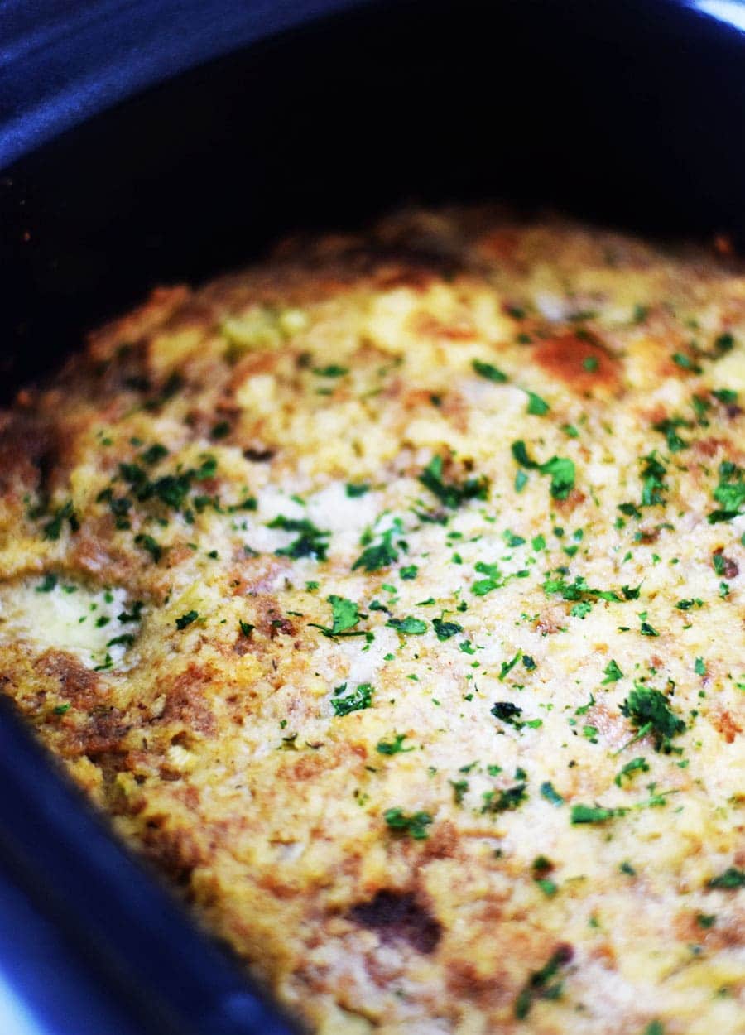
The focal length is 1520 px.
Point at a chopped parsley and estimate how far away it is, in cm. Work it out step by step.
Pixel: (451, 488)
Opposite edges: (420, 474), (485, 498)
Apparent size = √((485 - 420)² + (498 - 474)²) = 69 px
Real size ≈ 1.6 cm
Distance from the camera = focal length × real size / apparent size = 1520 × 1.6 / 69 = 35.2 cm
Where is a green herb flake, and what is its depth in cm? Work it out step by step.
Pixel: (653, 715)
Opposite edges: (632, 690), (671, 738)
Apparent size = √((671 - 632)² + (738 - 690)²) = 62 px
Real size ≈ 1.3 cm
Distance from the camera = focal length × real size / apparent size = 1520 × 1.3 / 62 = 31.9 cm
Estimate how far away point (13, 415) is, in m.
0.370
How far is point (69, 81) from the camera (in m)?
0.335
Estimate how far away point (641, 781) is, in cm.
30.7
